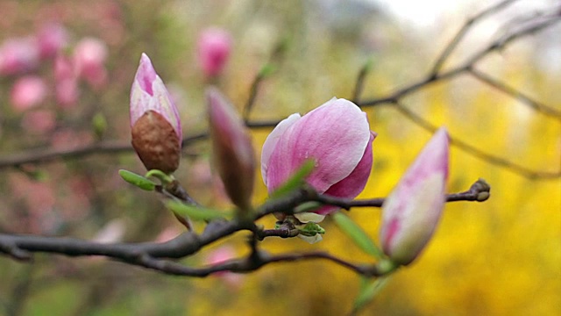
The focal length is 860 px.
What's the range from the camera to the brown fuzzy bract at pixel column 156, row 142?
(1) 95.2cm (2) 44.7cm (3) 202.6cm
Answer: 2
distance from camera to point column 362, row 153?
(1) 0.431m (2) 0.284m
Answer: 1
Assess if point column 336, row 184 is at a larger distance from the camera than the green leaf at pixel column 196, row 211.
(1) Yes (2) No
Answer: 1
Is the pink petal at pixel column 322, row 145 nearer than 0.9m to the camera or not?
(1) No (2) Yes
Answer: 2
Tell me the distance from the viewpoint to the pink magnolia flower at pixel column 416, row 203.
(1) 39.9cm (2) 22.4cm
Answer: 1
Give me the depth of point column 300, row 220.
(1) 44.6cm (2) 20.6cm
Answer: 1
